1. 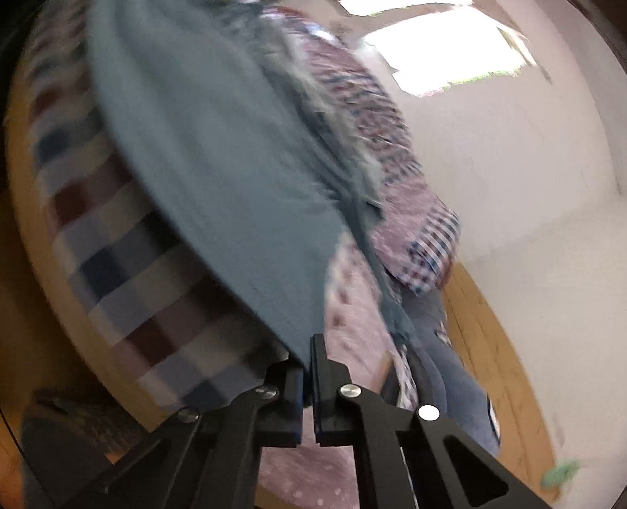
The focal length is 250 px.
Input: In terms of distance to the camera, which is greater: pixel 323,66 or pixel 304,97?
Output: Pixel 323,66 is deeper.
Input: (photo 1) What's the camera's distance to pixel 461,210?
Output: It's about 137.4 centimeters away.
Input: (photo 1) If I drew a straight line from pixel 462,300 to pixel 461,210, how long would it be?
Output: Just about 58.1 centimeters.
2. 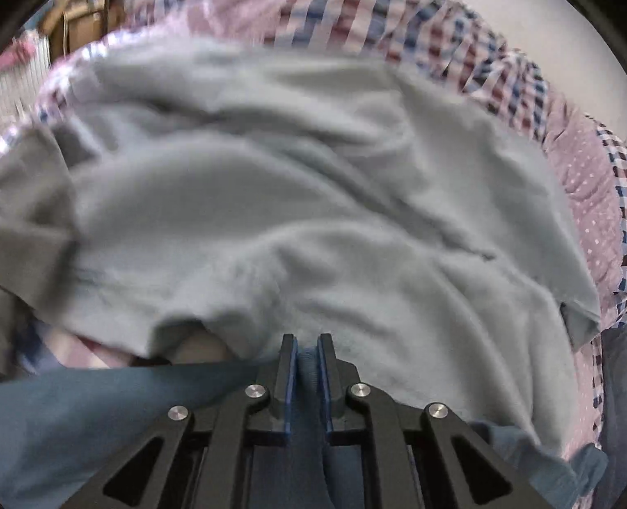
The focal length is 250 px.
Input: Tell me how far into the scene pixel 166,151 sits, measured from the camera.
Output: 14.0 centimeters from the camera.
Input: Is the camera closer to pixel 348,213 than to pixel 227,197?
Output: No
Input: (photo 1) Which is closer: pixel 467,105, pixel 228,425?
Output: The nearer one is pixel 228,425.
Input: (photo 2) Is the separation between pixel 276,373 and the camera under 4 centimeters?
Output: No
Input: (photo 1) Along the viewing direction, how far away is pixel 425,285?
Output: Depth: 83.0 centimeters.
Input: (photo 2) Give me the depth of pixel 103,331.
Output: Looks like 10.0 centimeters.
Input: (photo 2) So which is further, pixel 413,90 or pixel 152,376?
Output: Pixel 413,90, I'd say.
